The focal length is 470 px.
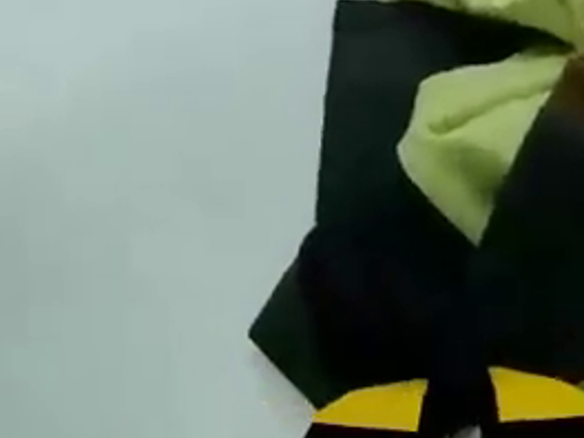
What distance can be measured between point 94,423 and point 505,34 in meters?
0.248

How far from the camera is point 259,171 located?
0.649 feet

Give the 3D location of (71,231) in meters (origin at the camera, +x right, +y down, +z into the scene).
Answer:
(-0.107, 0.008, 0.207)

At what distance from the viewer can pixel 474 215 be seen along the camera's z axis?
0.146m

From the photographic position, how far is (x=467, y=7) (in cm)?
20.0

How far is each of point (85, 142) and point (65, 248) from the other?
64mm

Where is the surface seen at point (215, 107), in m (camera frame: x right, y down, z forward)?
(-0.040, -0.053, 0.228)

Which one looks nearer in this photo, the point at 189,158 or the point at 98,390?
the point at 98,390

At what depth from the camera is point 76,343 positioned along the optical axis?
0.574 ft

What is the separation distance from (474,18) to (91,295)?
222mm

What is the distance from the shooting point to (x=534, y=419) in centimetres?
7.9

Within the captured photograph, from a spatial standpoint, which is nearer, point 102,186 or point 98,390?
point 98,390

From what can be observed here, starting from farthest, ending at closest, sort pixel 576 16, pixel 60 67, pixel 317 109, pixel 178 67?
1. pixel 60 67
2. pixel 178 67
3. pixel 317 109
4. pixel 576 16

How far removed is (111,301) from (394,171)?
127 millimetres

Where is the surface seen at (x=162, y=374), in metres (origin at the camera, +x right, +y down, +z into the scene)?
(-0.050, 0.055, 0.160)

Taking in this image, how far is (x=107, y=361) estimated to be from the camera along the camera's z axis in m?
0.168

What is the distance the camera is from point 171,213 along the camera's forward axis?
19.8 cm

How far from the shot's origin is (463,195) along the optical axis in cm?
14.9

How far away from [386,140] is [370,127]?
0.036 ft

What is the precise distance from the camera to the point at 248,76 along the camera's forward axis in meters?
0.235

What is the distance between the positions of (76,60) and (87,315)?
0.633 feet

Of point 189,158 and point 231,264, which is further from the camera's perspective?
point 189,158

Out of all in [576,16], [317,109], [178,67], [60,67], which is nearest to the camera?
[576,16]
